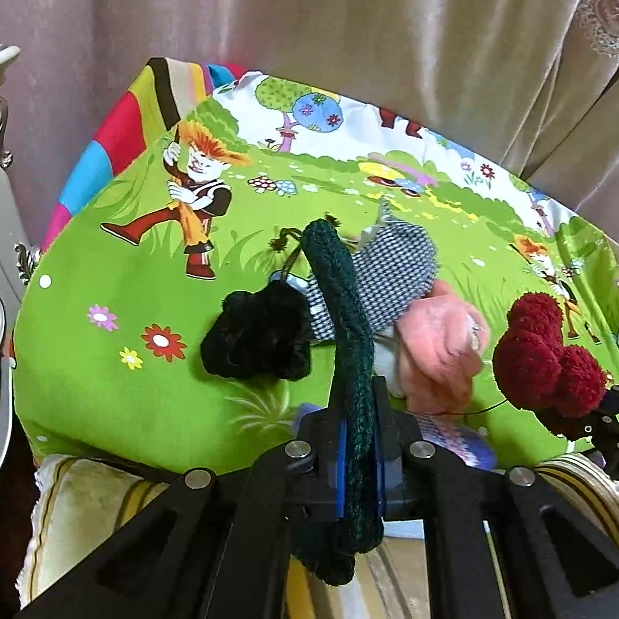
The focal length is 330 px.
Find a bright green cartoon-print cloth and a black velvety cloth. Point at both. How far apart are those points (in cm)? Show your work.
Bright green cartoon-print cloth: pixel (118, 311), depth ≈ 19.3 cm
Black velvety cloth: pixel (262, 330), depth ≈ 20.5 cm
Gap in the image plane ≈ 11.3 cm
Depth gap = 20.5 - 19.3 = 1.2 cm
Straight-line distance = sqrt(gap in the image plane^2 + depth gap^2) = sqrt(11.3^2 + 1.2^2) = 11.4 cm
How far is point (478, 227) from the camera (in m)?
0.533
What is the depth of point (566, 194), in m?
0.684
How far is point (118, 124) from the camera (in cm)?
21.5
